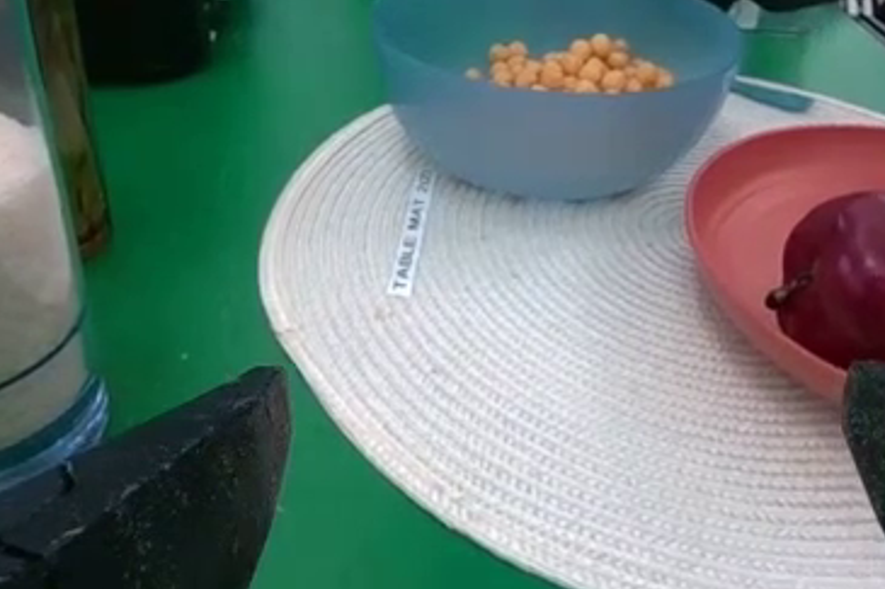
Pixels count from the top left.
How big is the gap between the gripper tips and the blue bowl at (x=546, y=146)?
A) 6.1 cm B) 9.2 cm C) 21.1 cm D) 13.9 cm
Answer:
C)
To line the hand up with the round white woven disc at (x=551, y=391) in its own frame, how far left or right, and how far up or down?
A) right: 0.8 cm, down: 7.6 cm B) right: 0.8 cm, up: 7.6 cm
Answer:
A)
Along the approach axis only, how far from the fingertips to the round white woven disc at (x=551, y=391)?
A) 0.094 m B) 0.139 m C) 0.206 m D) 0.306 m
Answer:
B)
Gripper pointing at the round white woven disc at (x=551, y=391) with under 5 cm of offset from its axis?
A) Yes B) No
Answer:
B)
